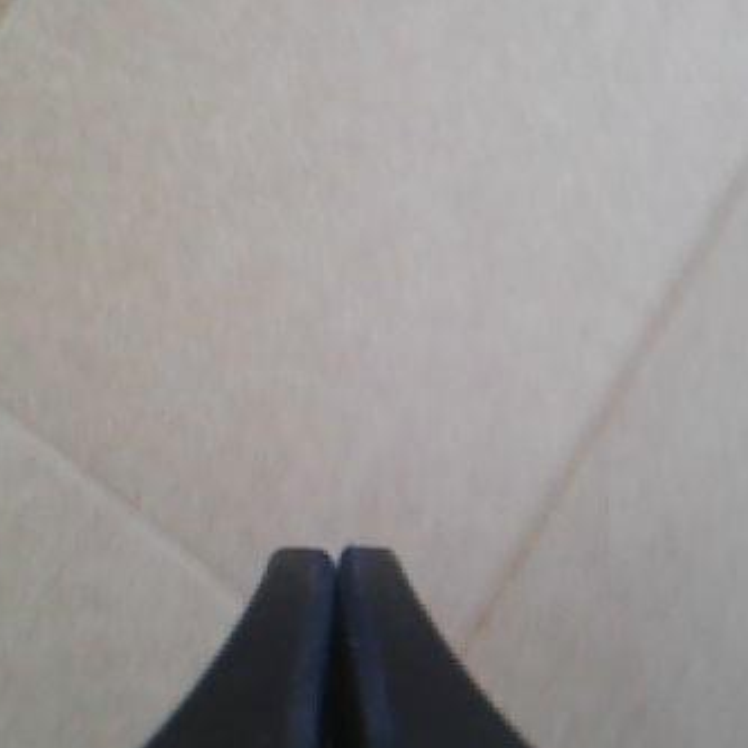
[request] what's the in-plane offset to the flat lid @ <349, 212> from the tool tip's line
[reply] 0.5 centimeters right, 0.7 centimeters up
